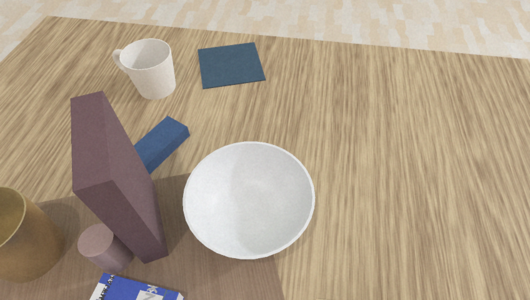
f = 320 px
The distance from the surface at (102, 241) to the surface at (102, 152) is 121 mm.
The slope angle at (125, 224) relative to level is 90 degrees.
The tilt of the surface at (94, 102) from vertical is 90 degrees.
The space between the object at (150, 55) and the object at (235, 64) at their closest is 43 mm.
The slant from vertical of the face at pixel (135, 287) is 90 degrees.
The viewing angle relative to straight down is 36 degrees.
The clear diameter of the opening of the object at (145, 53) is 73 mm.
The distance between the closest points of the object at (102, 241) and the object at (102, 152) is 11 mm.
